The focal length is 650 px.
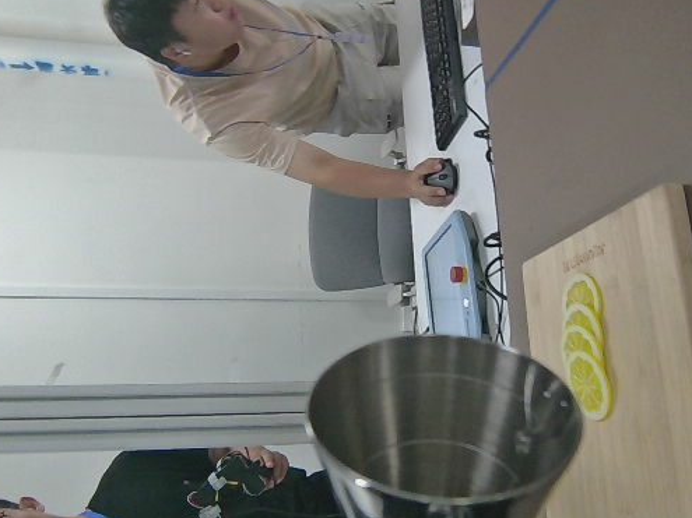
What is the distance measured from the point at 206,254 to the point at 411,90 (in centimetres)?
141.9

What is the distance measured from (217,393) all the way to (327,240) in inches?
66.66

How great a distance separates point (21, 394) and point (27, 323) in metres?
2.087

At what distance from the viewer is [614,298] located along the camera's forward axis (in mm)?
518

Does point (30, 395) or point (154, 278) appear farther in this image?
point (154, 278)

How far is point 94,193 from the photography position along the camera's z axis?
2.678 m

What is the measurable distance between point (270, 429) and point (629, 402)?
1.099 ft

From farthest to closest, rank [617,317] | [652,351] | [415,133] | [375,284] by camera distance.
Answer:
[375,284] → [415,133] → [617,317] → [652,351]

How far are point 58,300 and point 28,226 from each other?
32.0cm

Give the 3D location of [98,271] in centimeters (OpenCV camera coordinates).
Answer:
(-96.2, 4.9, 259.7)

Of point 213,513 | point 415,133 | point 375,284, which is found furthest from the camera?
point 375,284

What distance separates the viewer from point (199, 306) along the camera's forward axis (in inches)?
103.50

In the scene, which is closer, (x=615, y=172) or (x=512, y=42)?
(x=615, y=172)

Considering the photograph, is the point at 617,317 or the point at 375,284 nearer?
the point at 617,317

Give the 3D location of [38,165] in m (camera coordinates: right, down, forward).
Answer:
(-1.224, -0.374, 2.668)

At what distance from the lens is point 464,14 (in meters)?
1.008

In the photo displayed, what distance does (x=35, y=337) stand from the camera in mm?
2494

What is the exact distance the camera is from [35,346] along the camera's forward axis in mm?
2485

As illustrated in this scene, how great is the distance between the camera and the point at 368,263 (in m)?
2.326

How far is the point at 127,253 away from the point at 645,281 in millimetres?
2414

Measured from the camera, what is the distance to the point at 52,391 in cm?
62.1

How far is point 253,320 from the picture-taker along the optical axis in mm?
2652

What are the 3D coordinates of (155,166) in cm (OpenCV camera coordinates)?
(-78.7, -38.3, 275.3)
